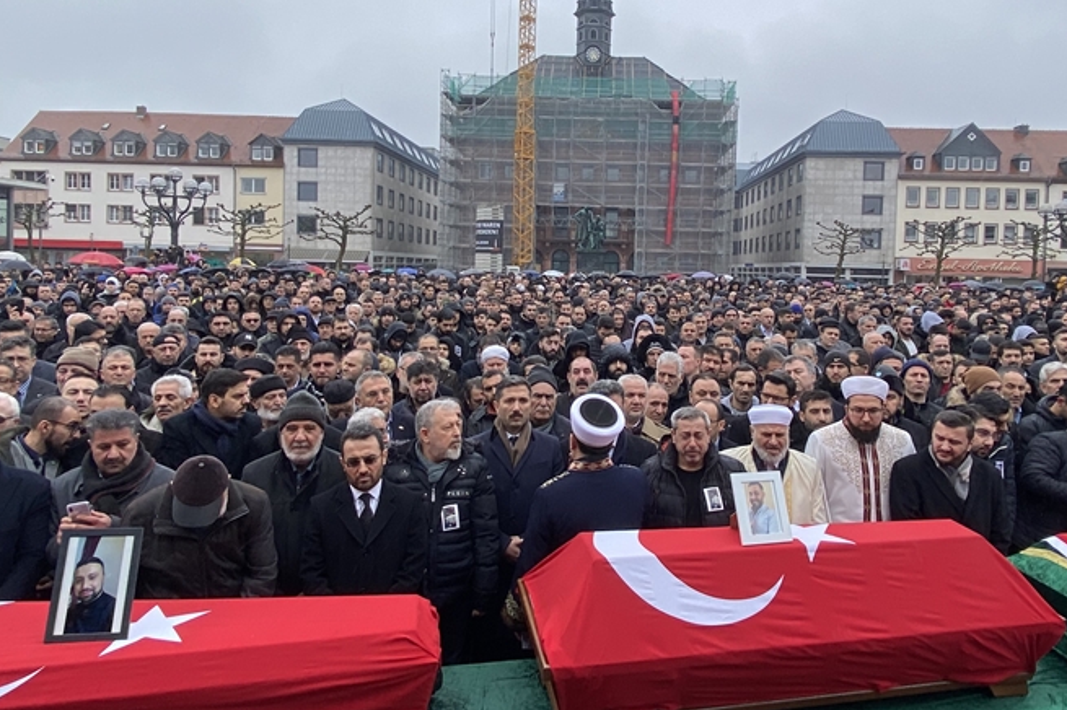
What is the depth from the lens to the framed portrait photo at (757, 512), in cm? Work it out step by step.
Opposite edges: (756, 471), (766, 543)
Physical size across the view ~ 31.5 cm
Size in pixels = sqrt((766 - 756)**2 + (543 - 471)**2) = 73 px
Focal length ~ 910 px
Depth = focal length * physical size / size in pixels = 910 * 31.5 / 73 = 392.7 cm
